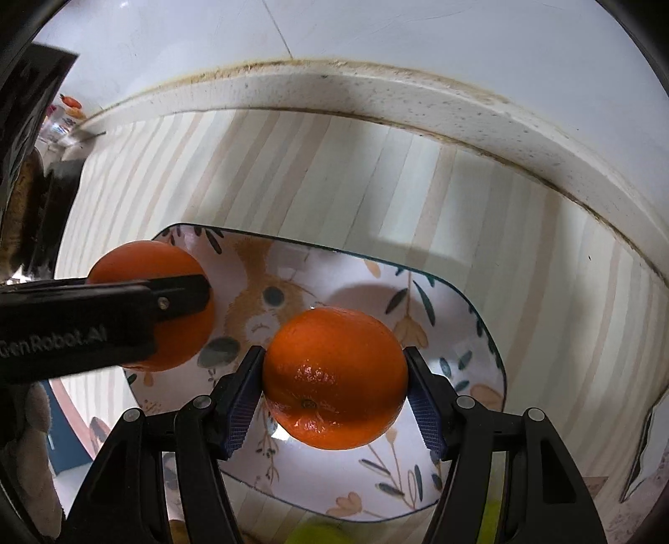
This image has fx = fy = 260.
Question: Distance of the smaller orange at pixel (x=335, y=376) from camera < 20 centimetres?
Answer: Yes.

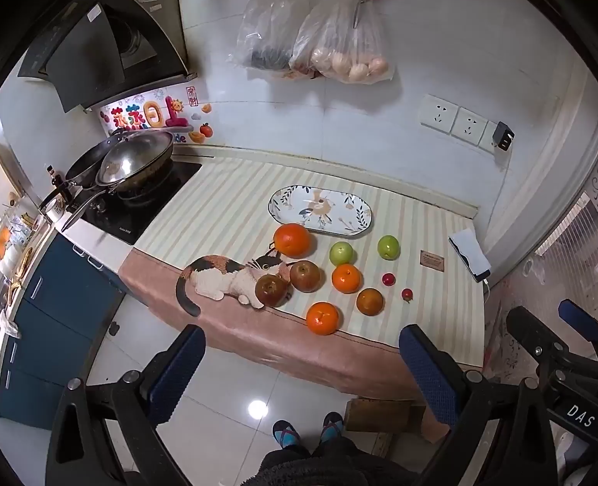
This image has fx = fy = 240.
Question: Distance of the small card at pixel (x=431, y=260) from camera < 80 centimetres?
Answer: Yes.

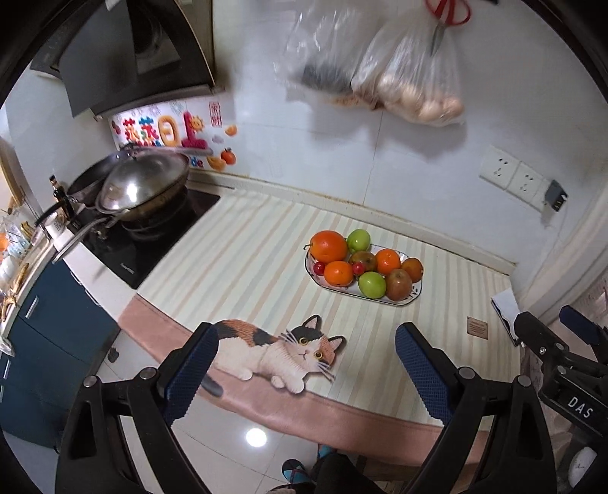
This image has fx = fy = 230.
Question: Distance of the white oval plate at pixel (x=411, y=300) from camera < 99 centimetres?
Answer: Yes.

